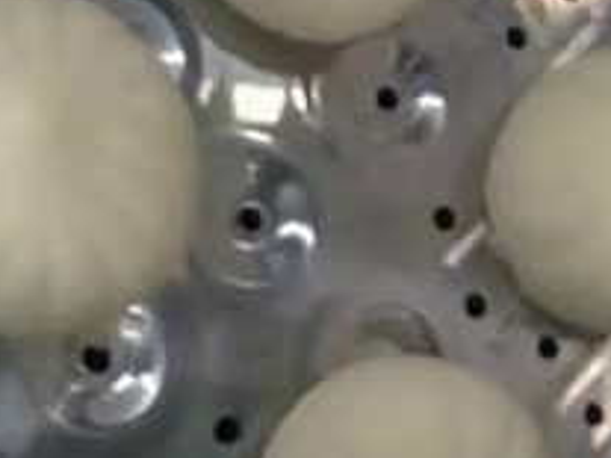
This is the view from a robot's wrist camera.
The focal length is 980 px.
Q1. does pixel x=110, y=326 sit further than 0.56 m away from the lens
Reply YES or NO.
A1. NO.

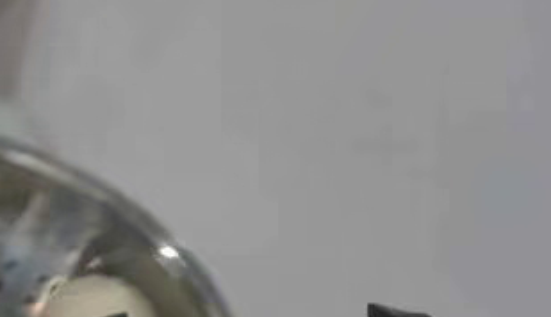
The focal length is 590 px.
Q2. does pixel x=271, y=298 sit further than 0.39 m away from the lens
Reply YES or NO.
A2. YES.

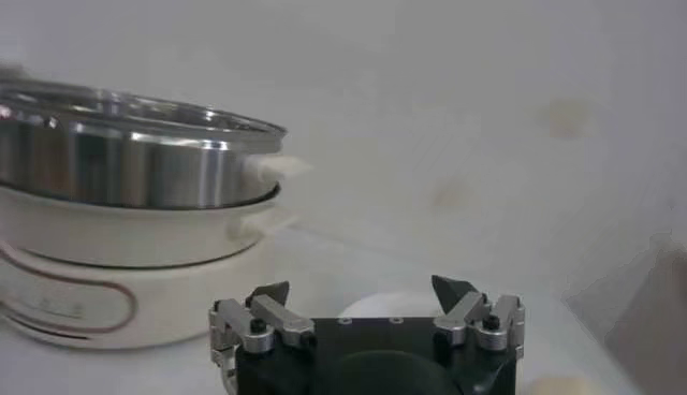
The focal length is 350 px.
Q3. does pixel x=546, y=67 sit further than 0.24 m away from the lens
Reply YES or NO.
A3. YES.

